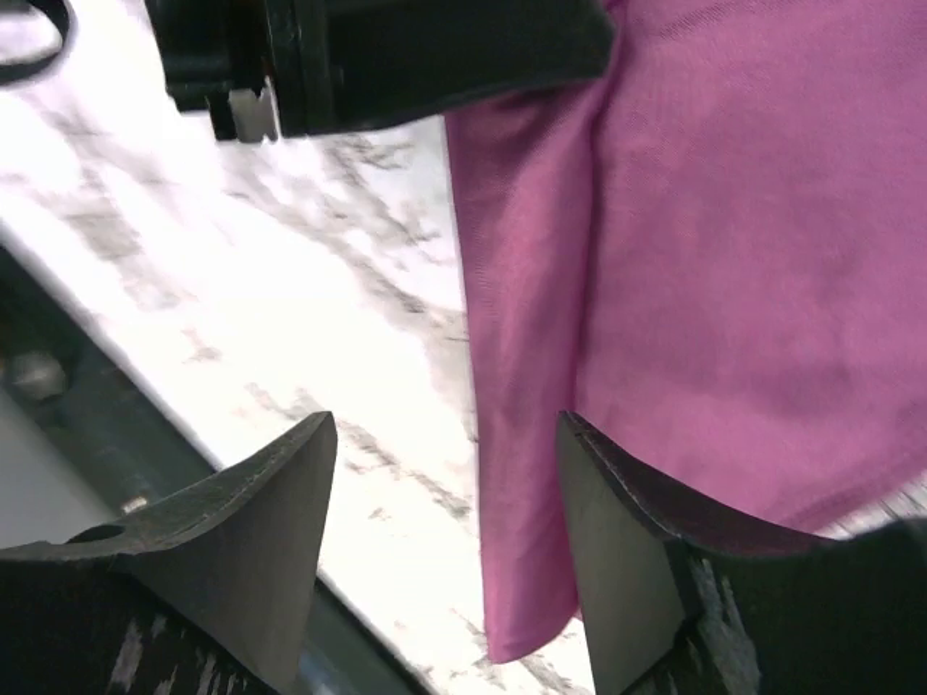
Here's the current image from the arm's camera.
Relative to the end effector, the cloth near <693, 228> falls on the right.
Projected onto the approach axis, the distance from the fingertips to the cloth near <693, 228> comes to 2.2 inches.
